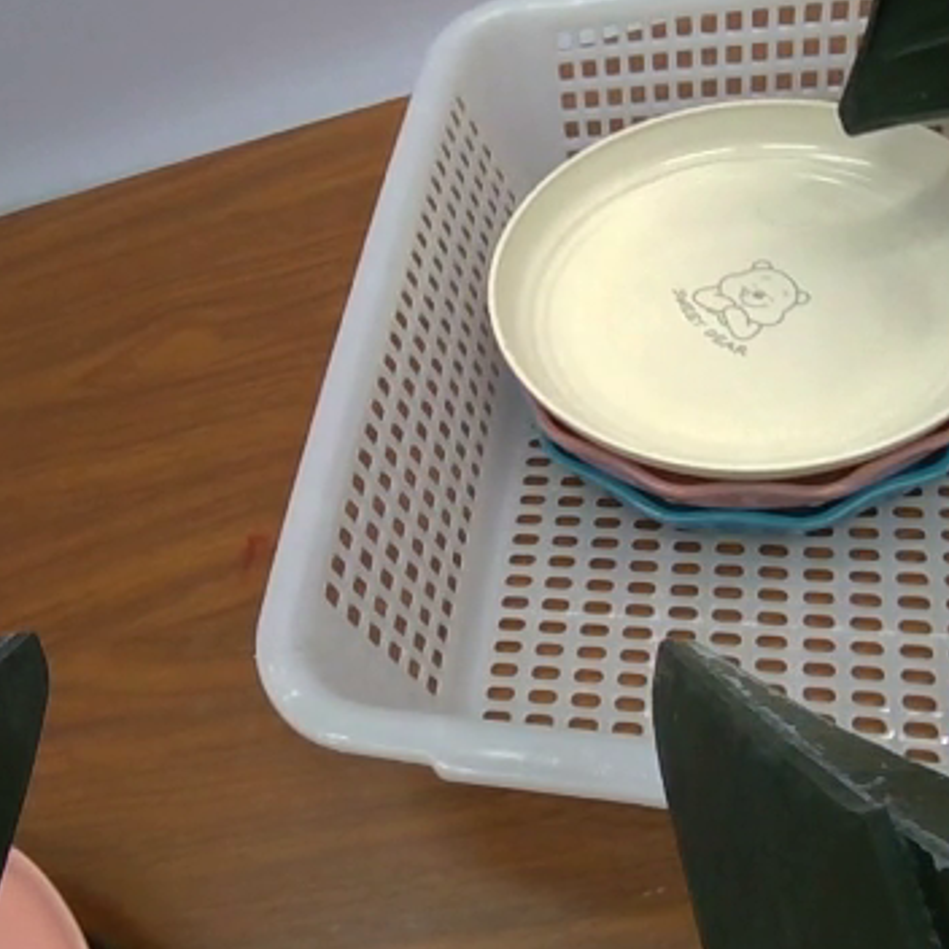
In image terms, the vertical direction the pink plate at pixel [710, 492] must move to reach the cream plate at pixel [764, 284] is up.
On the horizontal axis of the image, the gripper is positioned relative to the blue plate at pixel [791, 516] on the left.
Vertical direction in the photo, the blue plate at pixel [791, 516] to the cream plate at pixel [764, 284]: up.
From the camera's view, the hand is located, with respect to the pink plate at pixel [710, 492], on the left.
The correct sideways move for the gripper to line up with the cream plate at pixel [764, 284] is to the right.
